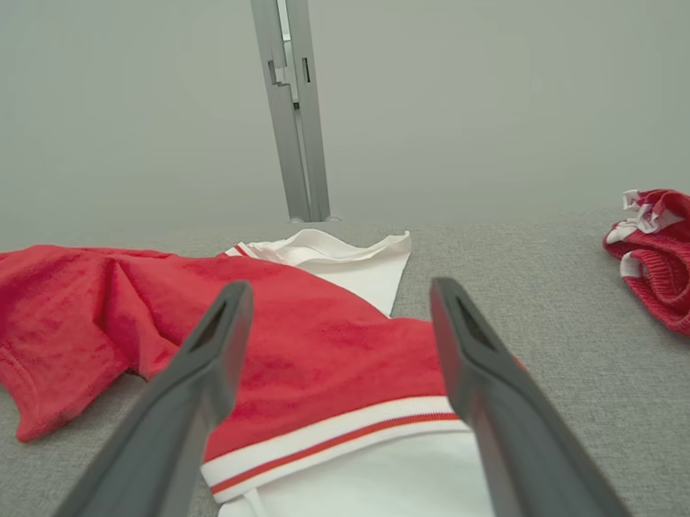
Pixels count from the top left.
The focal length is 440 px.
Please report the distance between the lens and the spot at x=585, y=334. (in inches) 11 in
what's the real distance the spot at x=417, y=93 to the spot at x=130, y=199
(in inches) 21 in
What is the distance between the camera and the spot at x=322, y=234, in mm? 359 mm
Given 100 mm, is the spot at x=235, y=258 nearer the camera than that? No
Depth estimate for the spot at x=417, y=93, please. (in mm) 670 mm
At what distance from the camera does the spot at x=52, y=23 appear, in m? 0.66 m
